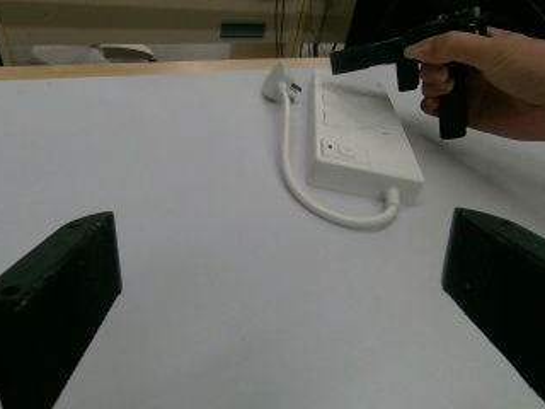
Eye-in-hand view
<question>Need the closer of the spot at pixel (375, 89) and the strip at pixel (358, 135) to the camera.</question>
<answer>The strip at pixel (358, 135) sits closer.</answer>
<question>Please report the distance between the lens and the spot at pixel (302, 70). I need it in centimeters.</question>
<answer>The spot at pixel (302, 70) sits about 51.8 cm away.</answer>
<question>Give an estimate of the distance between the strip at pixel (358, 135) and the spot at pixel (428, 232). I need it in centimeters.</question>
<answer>Around 10.2 cm, point to point.</answer>
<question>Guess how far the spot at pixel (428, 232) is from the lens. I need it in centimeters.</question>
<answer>Around 27.9 cm.</answer>
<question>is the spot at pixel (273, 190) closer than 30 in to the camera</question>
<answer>Yes</answer>
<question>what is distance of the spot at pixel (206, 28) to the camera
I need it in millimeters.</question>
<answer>Somewhere near 1497 mm.</answer>
